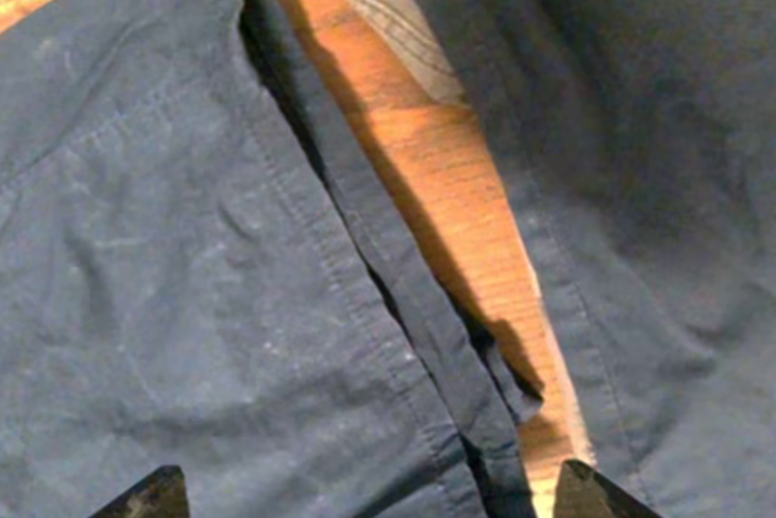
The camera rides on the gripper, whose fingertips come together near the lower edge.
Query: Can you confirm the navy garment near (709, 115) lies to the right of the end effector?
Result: yes
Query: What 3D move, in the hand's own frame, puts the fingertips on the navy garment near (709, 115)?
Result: right 4.1 in / up 2.0 in / forward 4.4 in
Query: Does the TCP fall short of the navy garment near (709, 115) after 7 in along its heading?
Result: no
